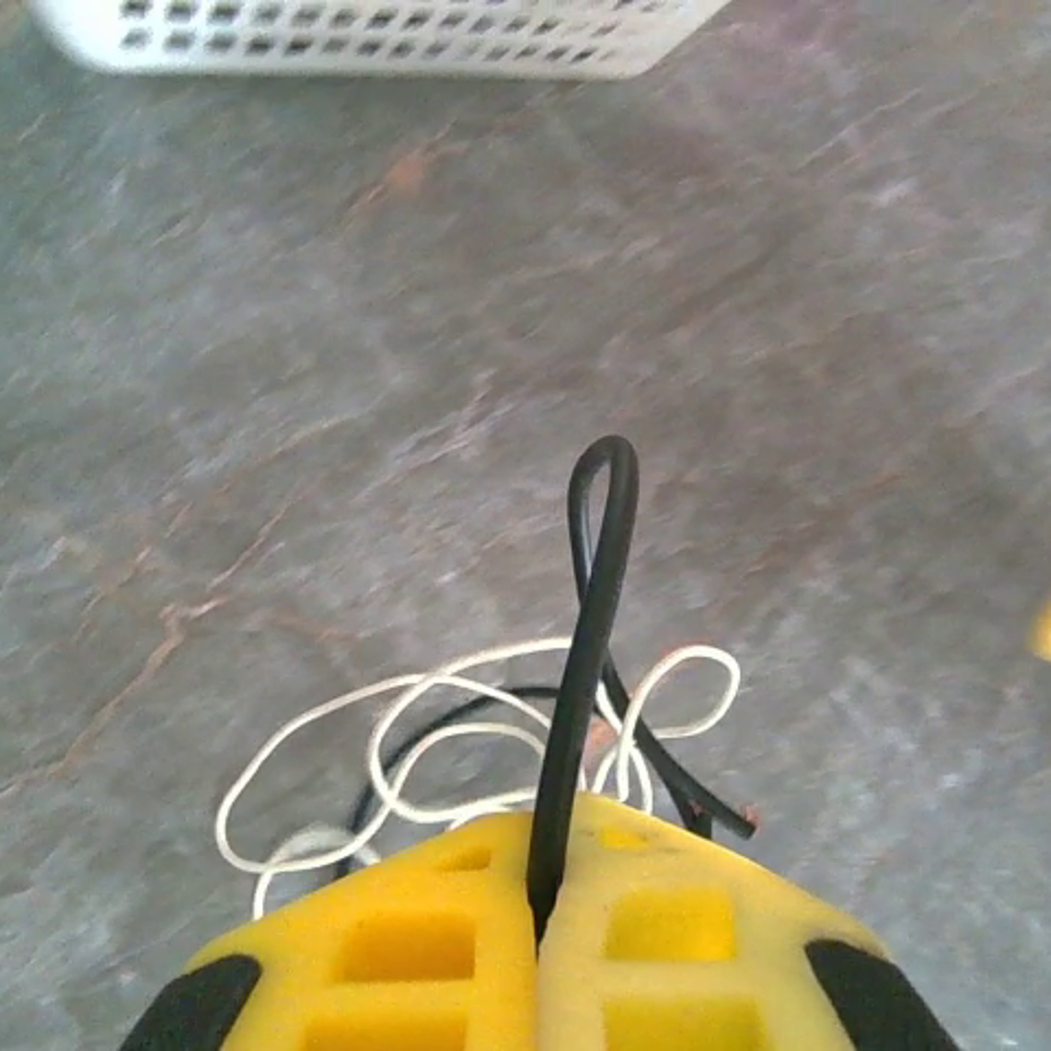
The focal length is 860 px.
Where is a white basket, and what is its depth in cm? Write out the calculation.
Position in the image: (408, 38)
Opposite edges: (58, 39), (682, 39)
Apparent size = 682 - 58 = 624 px
True size ≈ 18.7 cm
Depth = focal length · true size / apparent size = 860 · 18.7 / 624 = 25.8 cm
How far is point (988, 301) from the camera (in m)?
0.350
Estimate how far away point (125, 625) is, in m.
0.195
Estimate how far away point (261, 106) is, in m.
0.254
